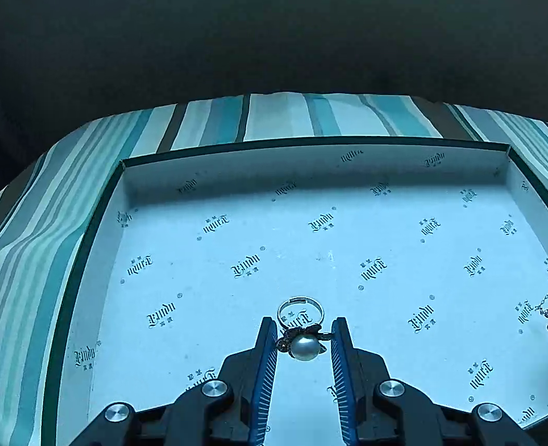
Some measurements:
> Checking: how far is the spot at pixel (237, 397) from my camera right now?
The spot at pixel (237, 397) is at a depth of 3.0 inches.
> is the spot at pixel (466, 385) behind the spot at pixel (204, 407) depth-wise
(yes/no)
yes
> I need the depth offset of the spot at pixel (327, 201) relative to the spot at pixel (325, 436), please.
With the spot at pixel (325, 436) set to zero depth, the spot at pixel (327, 201) sits at 4.2 inches.
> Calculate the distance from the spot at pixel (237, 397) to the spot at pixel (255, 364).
The segment joining the spot at pixel (237, 397) and the spot at pixel (255, 364) has a length of 0.6 inches.
